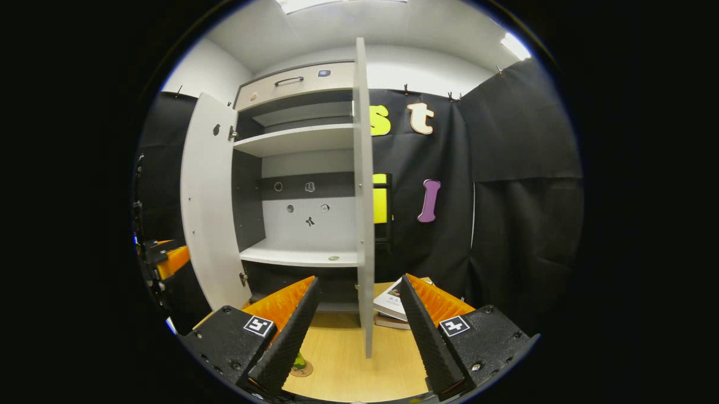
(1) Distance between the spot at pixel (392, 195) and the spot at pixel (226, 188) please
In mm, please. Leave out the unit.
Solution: 862
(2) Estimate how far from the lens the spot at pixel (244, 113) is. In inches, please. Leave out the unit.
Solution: 19.1
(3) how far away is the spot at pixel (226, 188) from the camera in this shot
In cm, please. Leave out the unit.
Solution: 49.3
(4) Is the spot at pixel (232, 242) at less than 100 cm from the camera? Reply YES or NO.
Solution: YES
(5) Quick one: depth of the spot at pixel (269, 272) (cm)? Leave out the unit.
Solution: 69.5
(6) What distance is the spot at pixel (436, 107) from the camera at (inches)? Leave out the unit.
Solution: 41.4
